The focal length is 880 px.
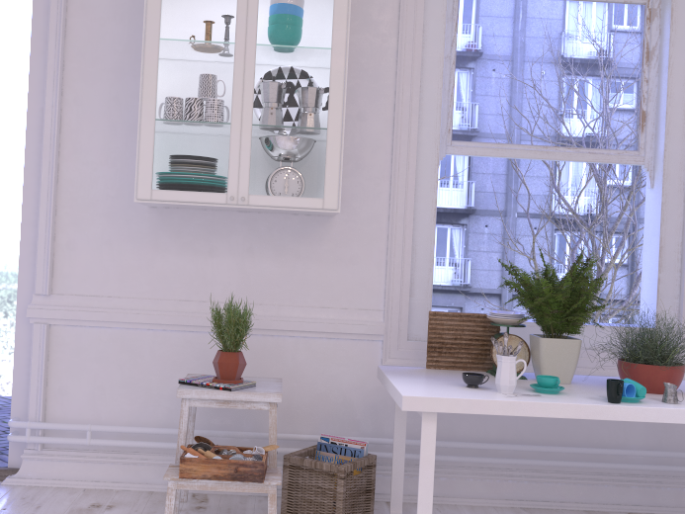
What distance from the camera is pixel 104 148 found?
3.82 metres

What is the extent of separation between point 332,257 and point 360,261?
0.41ft

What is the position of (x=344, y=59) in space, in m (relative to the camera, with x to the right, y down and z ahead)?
(0.01, -0.79, 3.49)

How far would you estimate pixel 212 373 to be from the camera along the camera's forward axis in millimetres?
3862

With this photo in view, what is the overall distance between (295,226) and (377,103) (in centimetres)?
66

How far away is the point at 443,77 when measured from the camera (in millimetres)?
3959

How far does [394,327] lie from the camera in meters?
3.91

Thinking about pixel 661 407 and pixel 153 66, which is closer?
pixel 661 407

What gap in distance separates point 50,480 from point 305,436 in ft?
3.67

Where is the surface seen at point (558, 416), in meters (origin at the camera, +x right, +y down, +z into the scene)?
(0.71, 0.53, 2.94)

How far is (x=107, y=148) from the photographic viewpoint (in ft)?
12.5

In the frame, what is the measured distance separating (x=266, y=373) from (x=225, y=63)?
1357mm

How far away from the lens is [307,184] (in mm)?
3489

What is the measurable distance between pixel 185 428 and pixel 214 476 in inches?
11.2

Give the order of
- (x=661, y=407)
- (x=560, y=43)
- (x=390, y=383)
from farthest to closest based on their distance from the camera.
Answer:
(x=560, y=43) > (x=390, y=383) > (x=661, y=407)

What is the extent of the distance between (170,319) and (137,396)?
14.7 inches

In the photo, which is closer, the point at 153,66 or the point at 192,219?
the point at 153,66

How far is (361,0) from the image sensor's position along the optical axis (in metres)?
3.89

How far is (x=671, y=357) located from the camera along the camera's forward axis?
319 cm

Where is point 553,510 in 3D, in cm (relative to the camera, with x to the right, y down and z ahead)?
(92, 110, 388)

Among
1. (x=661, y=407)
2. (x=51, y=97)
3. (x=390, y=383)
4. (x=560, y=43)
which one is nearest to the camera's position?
(x=661, y=407)

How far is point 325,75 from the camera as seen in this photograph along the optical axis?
11.4ft

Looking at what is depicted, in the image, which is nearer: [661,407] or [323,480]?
[661,407]
